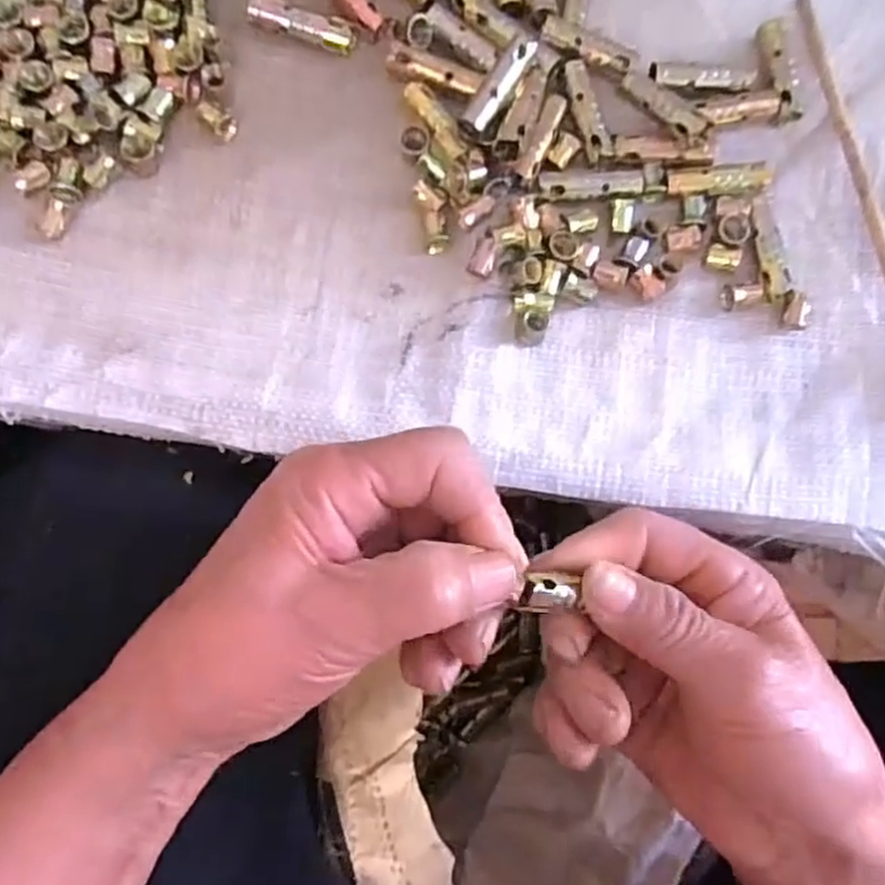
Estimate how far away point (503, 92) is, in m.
0.272
